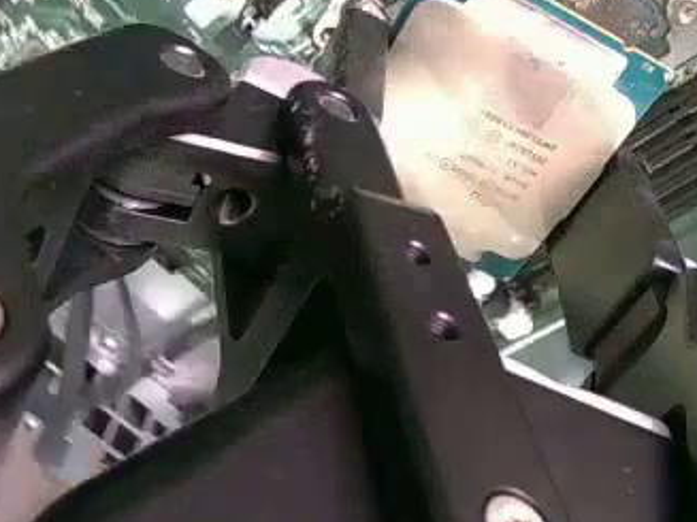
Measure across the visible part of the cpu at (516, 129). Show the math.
Actual size ≈ 4.2 cm
Edges: (389, 52), (595, 178)
Size in pixels = √((595 − 389)² + (178 − 52)²) = 241 px
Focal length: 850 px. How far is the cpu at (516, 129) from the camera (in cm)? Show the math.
Depth = focal length × actual size / size in pixels = 850 × 4.2 / 241 = 14.8 cm
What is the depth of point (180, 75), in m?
0.103
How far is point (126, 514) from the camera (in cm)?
5.7
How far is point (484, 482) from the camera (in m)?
0.064
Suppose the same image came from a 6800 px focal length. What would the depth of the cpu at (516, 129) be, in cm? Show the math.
Depth = focal length × actual size / size in pixels = 6800 × 4.2 / 241 = 118.5 cm
